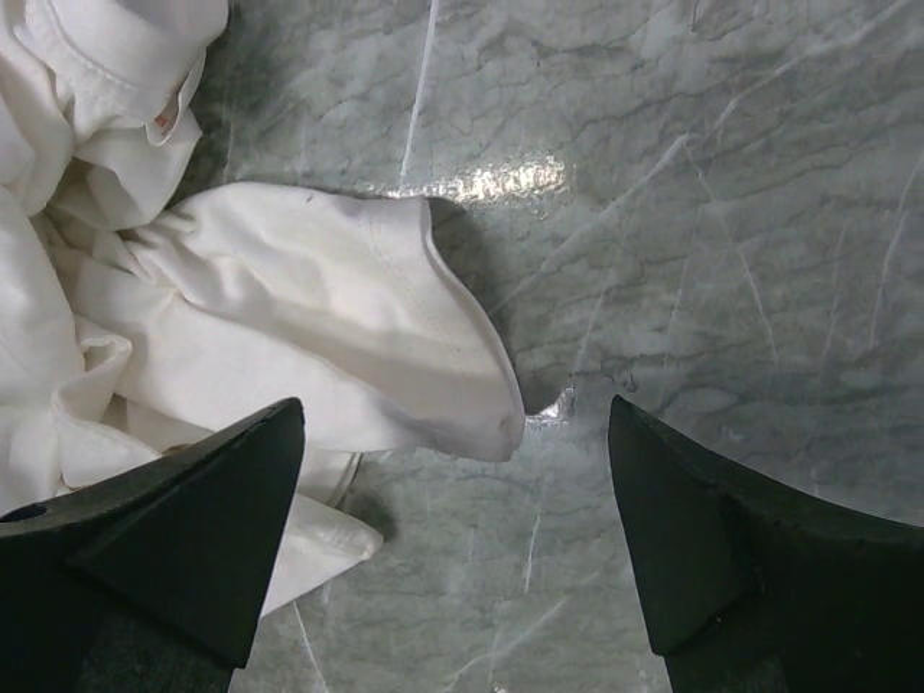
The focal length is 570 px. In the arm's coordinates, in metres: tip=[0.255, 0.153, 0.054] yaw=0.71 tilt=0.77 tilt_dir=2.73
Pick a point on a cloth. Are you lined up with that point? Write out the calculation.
Cloth: at (155, 325)
Going straight down, the gripper lands at: (509, 376)
Error right in the picture ~ -0.142 m
Error up in the picture ~ 0.011 m
Picture right, in the arm's axes = (cos(yaw), sin(yaw)) = (cos(0.71), sin(0.71)) = (0.758, 0.652)
Picture up, in the arm's axes = (-sin(yaw), cos(yaw)) = (-0.652, 0.758)
Move = error right * picture right + error up * picture up = -0.142 * (0.758, 0.652) + 0.011 * (-0.652, 0.758) = (-0.115, -0.084) m
New position = tip + move = (0.255, 0.153) + (-0.115, -0.084) = (0.140, 0.069) m
Distance to move = sqrt((-0.115)**2 + (-0.084)**2) = 0.142 m
Lined up (within 0.02 m)? 0.142 >= 0.02, so no
